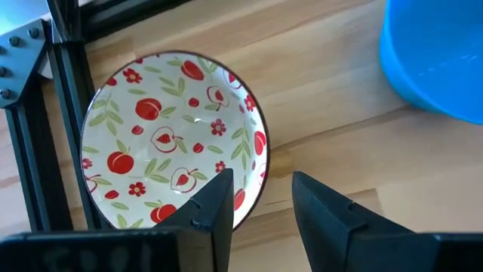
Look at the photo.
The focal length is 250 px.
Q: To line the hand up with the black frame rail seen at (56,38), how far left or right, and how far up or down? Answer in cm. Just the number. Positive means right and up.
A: (-17, 7)
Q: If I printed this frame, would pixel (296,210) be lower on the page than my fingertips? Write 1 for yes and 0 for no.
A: 1
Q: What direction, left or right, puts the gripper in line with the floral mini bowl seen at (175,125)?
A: left
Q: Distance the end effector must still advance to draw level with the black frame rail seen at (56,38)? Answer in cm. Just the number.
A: 12
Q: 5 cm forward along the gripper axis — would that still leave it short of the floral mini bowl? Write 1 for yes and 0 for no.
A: 1
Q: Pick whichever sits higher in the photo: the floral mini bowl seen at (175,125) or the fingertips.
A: the floral mini bowl seen at (175,125)
